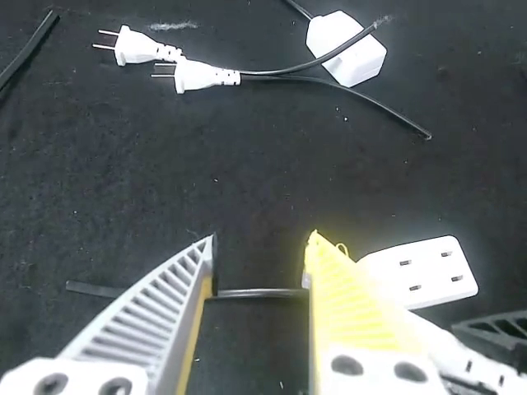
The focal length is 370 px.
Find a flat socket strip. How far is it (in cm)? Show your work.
Location: (420, 270)
Edges: (410, 243), (426, 307)
Size in the image = sqrt((426 - 410)**2 + (307 - 243)**2) = 66 px
True size ~ 3.0 cm
Depth = focal length * true size / size in the image = 370 * 3.0 / 66 = 16.8 cm
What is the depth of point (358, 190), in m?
0.21
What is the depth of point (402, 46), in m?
0.27
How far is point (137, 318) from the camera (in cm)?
8.9
